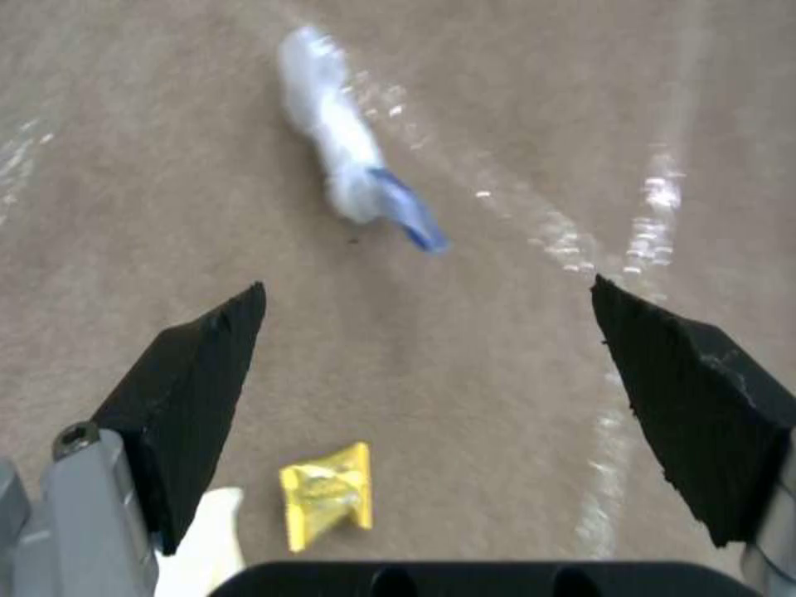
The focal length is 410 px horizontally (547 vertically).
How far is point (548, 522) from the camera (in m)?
0.414
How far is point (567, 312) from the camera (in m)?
0.451
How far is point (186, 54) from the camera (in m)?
0.382
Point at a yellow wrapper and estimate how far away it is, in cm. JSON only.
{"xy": [327, 494], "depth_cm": 34.8}
